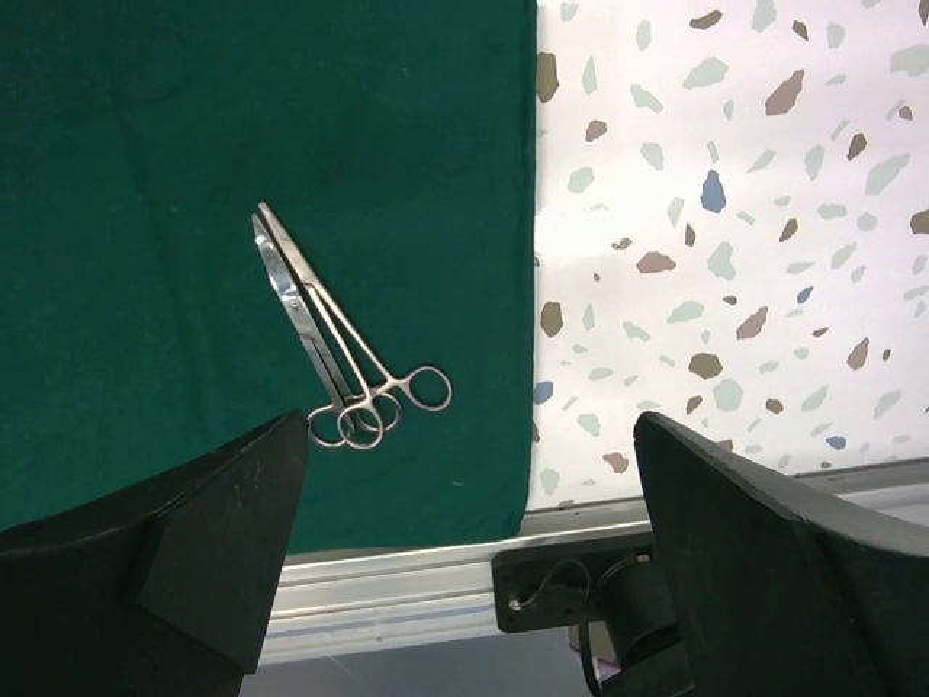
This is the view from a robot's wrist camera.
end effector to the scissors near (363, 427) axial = 10 cm
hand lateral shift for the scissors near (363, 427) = 6 cm to the left
